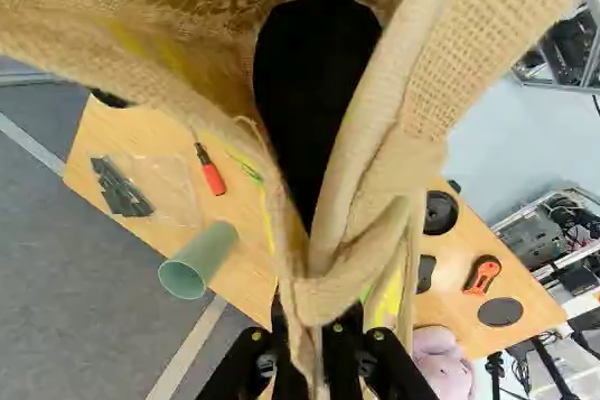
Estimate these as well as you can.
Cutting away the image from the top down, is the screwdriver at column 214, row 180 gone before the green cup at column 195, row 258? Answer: yes
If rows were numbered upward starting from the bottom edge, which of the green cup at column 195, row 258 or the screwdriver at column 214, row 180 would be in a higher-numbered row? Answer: the screwdriver
